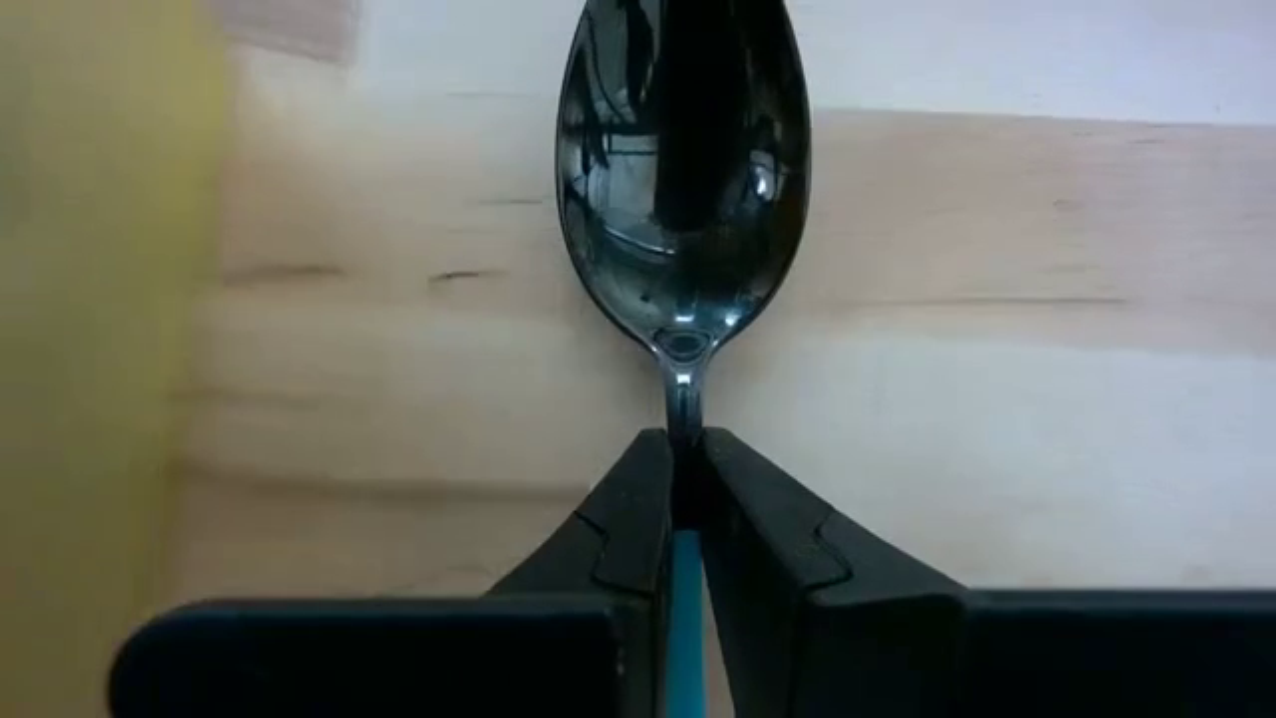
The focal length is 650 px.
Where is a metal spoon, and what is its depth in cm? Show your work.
Location: (684, 116)
Endpoints: (563, 227), (802, 227)
Apparent size = 802 - 563 = 239 px
True size: about 3.8 cm
Depth = focal length * true size / apparent size = 650 * 3.8 / 239 = 10.3 cm
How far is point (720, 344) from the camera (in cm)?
10.4
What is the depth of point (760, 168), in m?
0.10
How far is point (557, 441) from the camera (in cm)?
11.9
